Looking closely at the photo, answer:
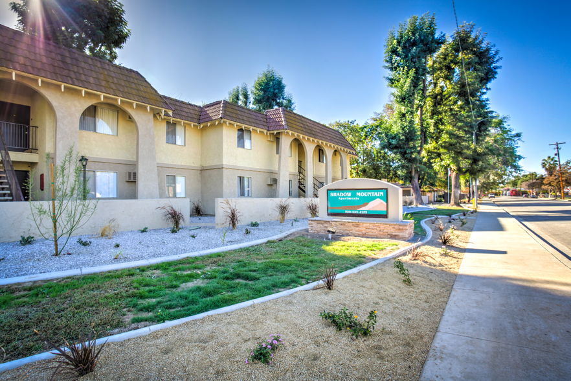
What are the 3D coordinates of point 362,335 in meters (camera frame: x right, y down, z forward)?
(0.92, 1.72, 3.33)

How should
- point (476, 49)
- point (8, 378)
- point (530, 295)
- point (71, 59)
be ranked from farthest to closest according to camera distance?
point (476, 49) > point (71, 59) > point (530, 295) > point (8, 378)

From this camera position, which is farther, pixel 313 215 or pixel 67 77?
pixel 313 215

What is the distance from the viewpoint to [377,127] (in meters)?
36.6

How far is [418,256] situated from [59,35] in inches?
1022

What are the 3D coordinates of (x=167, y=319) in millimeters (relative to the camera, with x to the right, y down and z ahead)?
(-1595, 1735, 3797)

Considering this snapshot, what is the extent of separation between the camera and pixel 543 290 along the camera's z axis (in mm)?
4965

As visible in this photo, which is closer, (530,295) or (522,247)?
(530,295)

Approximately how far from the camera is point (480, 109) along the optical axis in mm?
28500

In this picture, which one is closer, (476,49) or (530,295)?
(530,295)

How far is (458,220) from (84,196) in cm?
1818

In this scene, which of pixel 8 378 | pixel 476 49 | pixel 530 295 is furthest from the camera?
pixel 476 49

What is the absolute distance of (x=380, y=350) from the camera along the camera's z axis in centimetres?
306

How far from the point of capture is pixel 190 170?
1738cm

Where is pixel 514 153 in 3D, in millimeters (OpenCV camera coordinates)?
(31107, -5060, 38219)

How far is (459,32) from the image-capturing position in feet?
92.9

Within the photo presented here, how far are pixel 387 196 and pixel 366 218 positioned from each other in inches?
45.2

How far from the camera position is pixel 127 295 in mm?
4680

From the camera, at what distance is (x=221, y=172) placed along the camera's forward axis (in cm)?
1683

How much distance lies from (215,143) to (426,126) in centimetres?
2350

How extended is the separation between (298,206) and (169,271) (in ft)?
38.1

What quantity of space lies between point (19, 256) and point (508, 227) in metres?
18.7

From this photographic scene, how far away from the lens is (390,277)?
18.7ft
